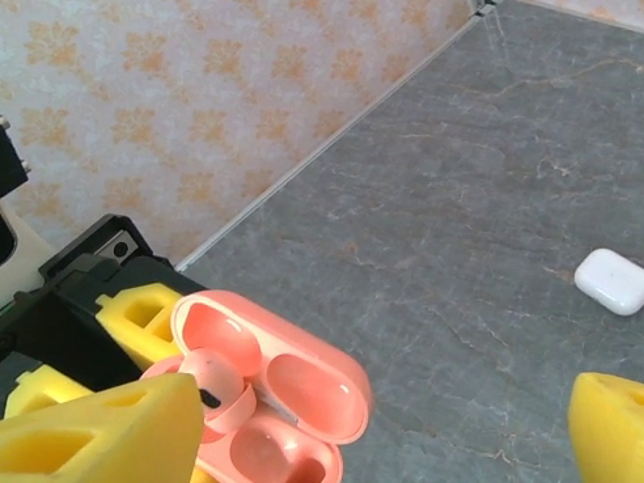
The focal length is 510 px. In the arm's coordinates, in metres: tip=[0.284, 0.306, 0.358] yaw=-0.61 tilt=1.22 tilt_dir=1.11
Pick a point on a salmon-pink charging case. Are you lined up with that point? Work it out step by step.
Salmon-pink charging case: at (287, 397)
Where the gripper would land if lowered straight down: below the image
Gap right in the image ≈ -0.038 m
Gap up in the image ≈ 0.015 m
Image right, in the arm's axes = (cos(yaw), sin(yaw)) = (cos(-0.61), sin(-0.61)) = (0.820, -0.573)
Image up, in the arm's axes = (-sin(yaw), cos(yaw)) = (0.573, 0.820)
Move = gap right * image right + gap up * image up = -0.038 * (0.820, -0.573) + 0.015 * (0.573, 0.820) = (-0.023, 0.034) m
New position = tip + move = (0.284, 0.306) + (-0.023, 0.034) = (0.261, 0.340) m
Distance to move = sqrt((-0.023)^2 + 0.034^2) = 0.041 m
Lined up (within 0.02 m)? 0.041 >= 0.02, so no
